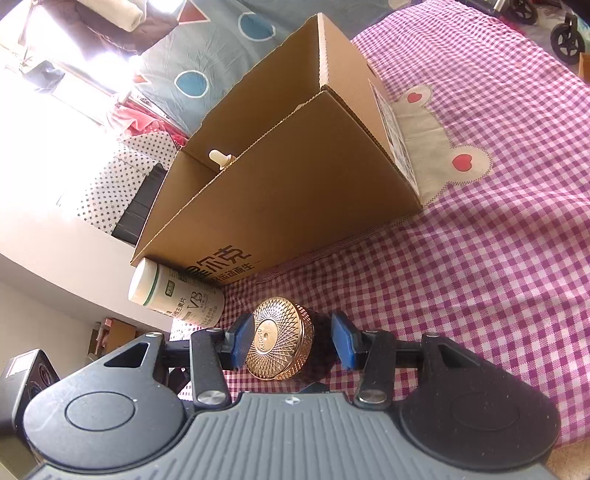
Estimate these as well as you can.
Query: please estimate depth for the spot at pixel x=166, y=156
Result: Close to 123.6 centimetres.
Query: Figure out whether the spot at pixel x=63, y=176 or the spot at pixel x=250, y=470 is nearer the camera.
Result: The spot at pixel x=250, y=470 is nearer the lens.
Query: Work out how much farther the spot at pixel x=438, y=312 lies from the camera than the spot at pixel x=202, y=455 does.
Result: 10.0 centimetres behind.
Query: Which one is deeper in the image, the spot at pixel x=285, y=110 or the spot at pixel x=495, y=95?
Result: The spot at pixel x=285, y=110, it's more distant.
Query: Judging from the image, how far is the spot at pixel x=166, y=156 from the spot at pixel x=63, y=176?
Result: About 86.1 centimetres, straight-line.
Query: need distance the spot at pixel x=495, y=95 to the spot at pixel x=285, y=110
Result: Close to 24.9 centimetres.
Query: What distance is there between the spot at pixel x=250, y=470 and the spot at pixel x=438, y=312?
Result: 13.6 centimetres or so.
